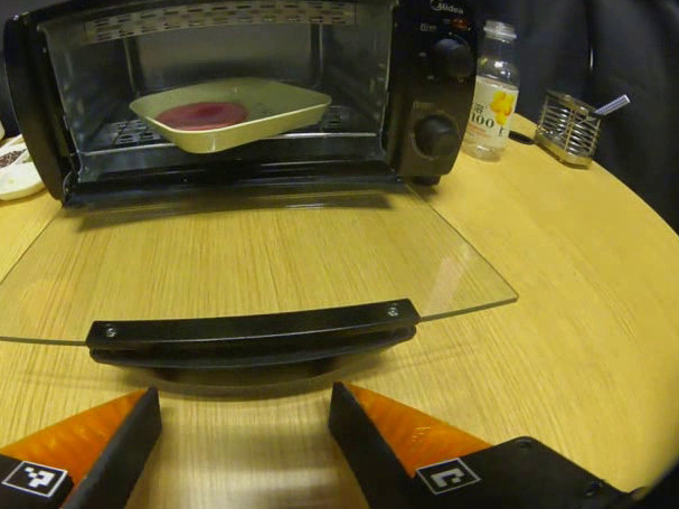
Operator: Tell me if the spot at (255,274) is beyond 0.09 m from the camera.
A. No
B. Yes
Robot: B. Yes
